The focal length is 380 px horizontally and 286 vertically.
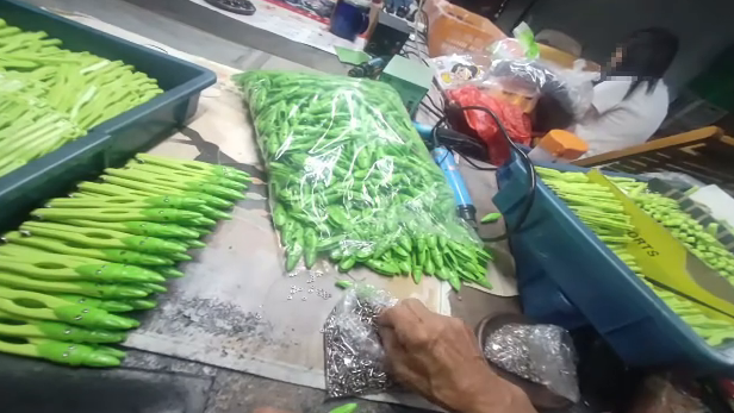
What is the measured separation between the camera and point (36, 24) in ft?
1.50

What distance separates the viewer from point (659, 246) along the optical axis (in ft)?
1.28

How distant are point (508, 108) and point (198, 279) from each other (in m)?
0.78

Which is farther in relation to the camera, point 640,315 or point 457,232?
point 457,232

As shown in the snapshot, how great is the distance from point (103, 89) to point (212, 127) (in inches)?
5.05

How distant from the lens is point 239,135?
510mm

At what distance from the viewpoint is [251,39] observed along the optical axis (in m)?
0.81

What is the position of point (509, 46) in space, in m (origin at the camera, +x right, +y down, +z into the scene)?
(0.379, -0.564, 1.004)

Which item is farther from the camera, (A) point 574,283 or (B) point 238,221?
(B) point 238,221

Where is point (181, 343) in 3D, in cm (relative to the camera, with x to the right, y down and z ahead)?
(-13.7, 13.5, 27.7)

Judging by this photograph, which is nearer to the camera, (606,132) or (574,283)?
(574,283)

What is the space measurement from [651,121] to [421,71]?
45.80 inches

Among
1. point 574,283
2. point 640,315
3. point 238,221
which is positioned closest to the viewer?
point 640,315

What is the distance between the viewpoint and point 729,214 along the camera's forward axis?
0.58 metres

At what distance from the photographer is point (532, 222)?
1.274 ft

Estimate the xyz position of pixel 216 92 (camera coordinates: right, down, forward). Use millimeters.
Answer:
(-224, -225, 574)

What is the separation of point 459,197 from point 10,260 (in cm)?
46.0

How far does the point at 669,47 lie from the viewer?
129.9 centimetres

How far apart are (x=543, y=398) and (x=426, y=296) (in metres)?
0.16

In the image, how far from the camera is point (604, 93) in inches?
54.82

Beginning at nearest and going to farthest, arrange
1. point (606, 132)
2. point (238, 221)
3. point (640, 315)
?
point (640, 315), point (238, 221), point (606, 132)

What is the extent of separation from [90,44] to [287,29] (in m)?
0.58

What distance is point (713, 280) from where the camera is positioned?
13.82 inches
